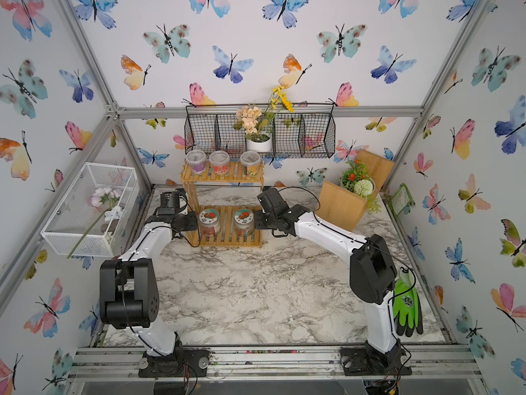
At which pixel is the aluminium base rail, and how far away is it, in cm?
(439, 362), 76.4 cm
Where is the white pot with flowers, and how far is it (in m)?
(256, 121), 0.837 m
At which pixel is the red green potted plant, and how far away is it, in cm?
(356, 180), 93.9 cm
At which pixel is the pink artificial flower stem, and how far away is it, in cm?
(103, 197), 75.6 cm
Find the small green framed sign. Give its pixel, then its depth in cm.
(403, 197), 112.1 cm
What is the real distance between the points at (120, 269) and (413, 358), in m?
0.873
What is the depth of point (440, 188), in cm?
91.7
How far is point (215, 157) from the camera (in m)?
0.858
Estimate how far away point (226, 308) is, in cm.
86.4
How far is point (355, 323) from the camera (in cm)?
83.1
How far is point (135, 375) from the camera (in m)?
0.742
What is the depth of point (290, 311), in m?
0.854
